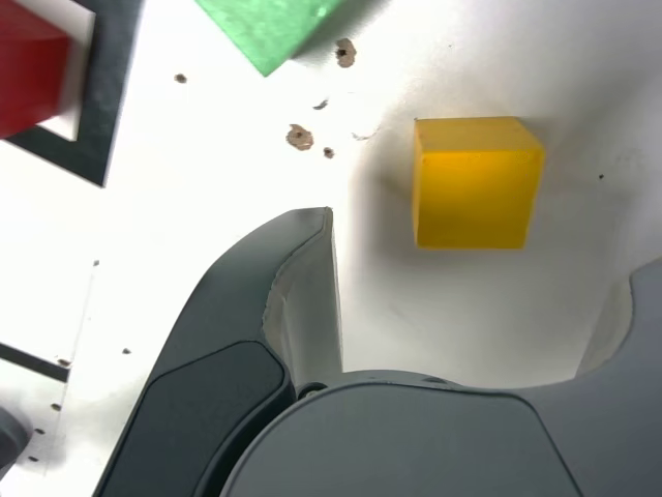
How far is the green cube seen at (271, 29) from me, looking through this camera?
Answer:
Approx. 4.8 inches.
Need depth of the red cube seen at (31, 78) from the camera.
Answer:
Approx. 6.2 inches.
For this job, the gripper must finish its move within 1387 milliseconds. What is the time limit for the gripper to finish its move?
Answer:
The gripper must finish its move within 1387 milliseconds.
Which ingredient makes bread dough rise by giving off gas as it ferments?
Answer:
Yeast makes bread dough rise by giving off gas as it ferments.
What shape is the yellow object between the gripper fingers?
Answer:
A cube
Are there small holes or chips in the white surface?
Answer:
Yes, there are several small holes and chips in the white surface.
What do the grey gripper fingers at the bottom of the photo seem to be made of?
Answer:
Hard plastic or metal
